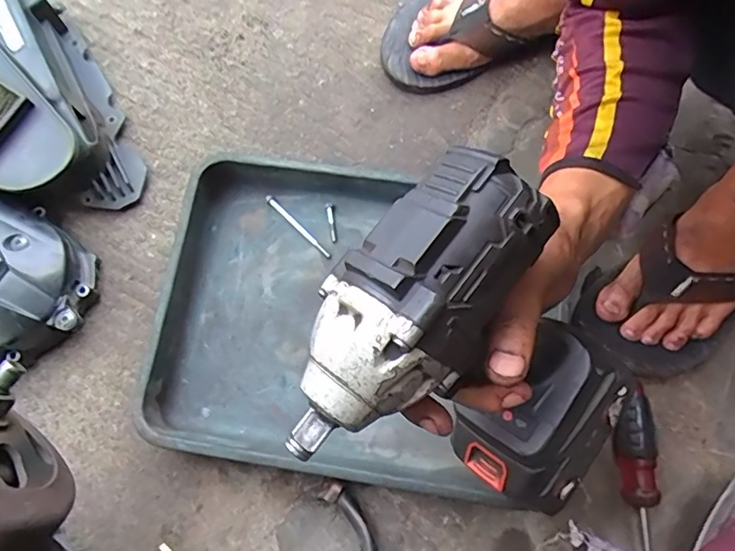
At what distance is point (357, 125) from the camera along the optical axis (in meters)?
0.562

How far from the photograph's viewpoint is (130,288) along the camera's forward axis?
0.513 meters

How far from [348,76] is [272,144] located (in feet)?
0.371

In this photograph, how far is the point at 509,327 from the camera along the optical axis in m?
0.243

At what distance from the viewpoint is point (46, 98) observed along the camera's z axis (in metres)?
0.482

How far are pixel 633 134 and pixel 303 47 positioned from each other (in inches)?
15.17

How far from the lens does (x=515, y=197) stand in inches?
8.43

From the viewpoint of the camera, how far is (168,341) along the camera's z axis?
46.9cm

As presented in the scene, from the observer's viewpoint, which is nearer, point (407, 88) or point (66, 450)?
point (66, 450)

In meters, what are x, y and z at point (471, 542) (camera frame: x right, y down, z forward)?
(0.091, 0.236, 0.470)

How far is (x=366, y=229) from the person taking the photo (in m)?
0.535

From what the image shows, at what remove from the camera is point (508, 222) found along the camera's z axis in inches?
8.37

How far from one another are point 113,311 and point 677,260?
527mm

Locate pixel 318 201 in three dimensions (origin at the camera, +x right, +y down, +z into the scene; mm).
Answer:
(-50, -75, 531)

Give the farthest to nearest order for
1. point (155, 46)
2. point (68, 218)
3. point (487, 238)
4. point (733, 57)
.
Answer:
point (155, 46) → point (68, 218) → point (733, 57) → point (487, 238)

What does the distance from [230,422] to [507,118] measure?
1.361 feet

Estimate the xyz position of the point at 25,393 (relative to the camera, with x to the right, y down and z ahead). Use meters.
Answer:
(-0.324, 0.112, 0.483)

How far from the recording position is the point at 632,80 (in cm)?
33.5

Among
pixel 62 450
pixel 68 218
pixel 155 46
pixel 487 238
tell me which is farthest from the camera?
pixel 155 46

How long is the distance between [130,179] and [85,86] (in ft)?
0.402

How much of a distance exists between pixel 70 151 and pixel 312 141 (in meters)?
0.233

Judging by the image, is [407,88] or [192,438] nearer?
[192,438]

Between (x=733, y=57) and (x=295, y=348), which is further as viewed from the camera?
(x=295, y=348)
